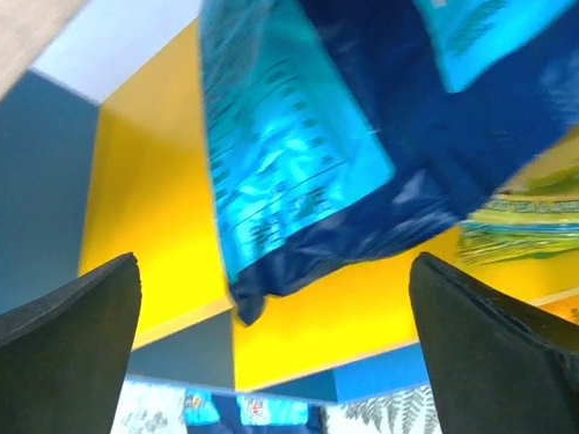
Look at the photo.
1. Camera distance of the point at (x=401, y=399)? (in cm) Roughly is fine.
44 centimeters
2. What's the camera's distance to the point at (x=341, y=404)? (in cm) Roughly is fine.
46 centimeters
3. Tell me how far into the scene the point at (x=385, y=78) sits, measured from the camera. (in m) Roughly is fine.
0.15 meters
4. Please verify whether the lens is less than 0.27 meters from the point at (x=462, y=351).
yes
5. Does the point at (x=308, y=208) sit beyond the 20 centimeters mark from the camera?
no
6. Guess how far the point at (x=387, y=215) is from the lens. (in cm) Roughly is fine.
15 centimeters
